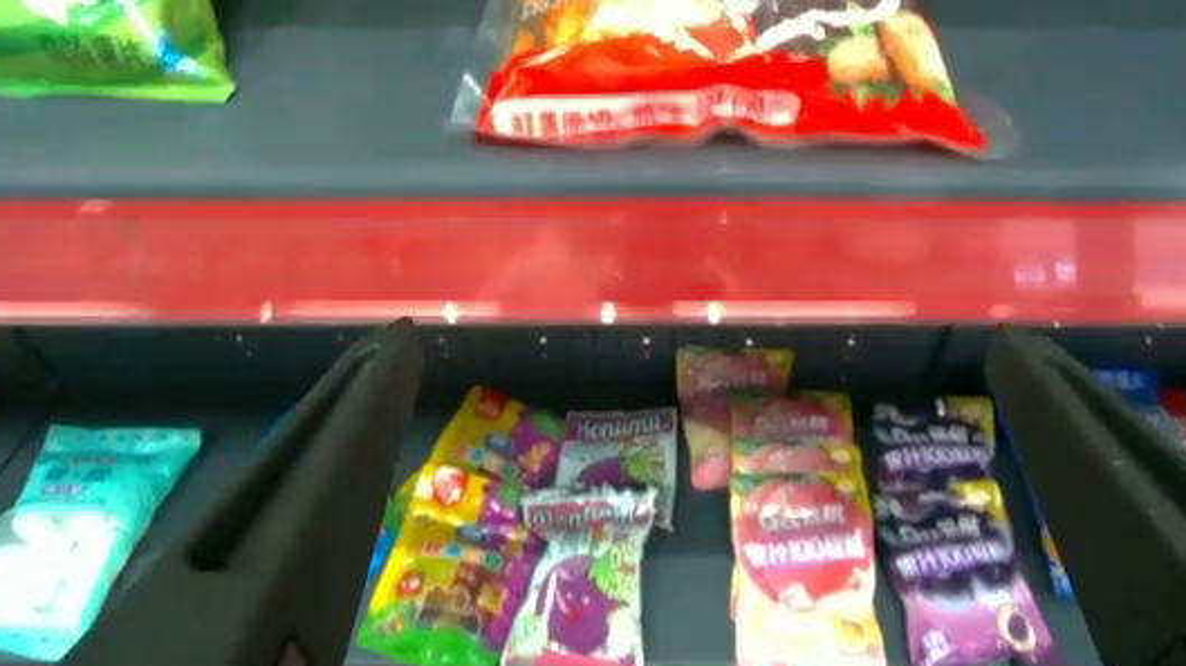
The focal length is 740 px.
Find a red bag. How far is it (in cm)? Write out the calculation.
Position in the image: (720, 54)
Edges: (475, 50), (943, 60)
Apparent span = √((943 - 475)² + (60 - 50)²) = 468 px
Physical span ≈ 17.9 cm
Distance = focal length · physical span / apparent span = 740 · 17.9 / 468 = 28.3 cm
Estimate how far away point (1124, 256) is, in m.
0.285
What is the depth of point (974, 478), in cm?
63.6
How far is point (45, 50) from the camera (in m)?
0.341
